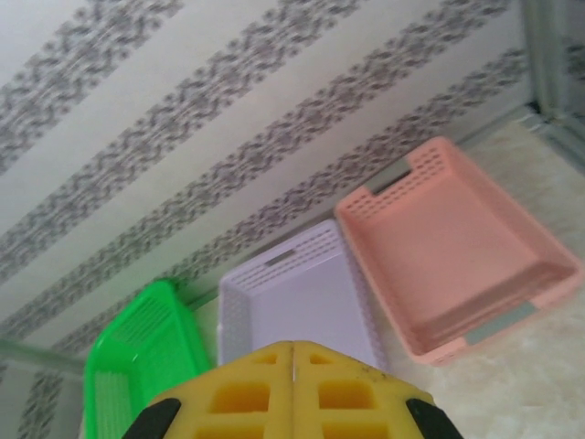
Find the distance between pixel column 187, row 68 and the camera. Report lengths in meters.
0.485
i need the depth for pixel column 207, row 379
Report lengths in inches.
2.8
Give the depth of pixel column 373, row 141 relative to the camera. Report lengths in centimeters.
63.0
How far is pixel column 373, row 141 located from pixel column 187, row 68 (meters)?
0.326
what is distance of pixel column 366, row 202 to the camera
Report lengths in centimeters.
61.8
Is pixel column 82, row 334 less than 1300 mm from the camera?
Yes.
